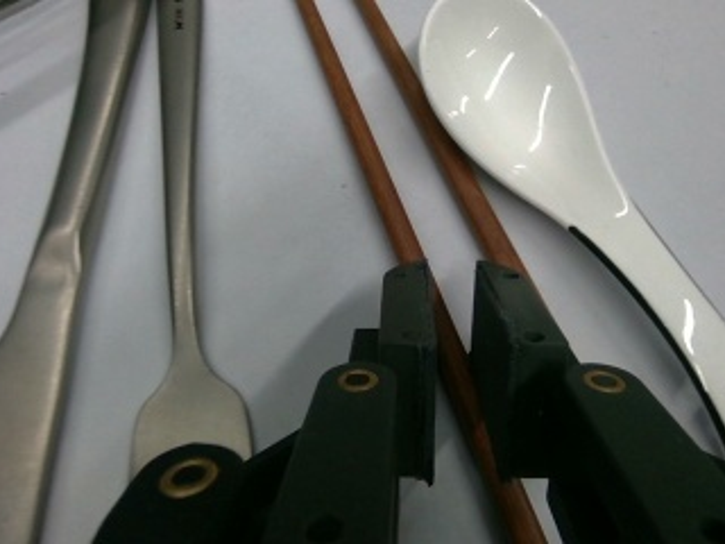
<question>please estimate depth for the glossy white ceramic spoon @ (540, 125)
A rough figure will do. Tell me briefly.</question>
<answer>The camera sees the glossy white ceramic spoon @ (540, 125) at a depth of 0.12 metres.</answer>
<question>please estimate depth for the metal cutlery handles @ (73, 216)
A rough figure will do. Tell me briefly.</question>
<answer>The camera sees the metal cutlery handles @ (73, 216) at a depth of 0.12 metres.</answer>
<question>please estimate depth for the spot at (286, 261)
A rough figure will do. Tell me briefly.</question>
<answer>The camera sees the spot at (286, 261) at a depth of 0.12 metres.</answer>
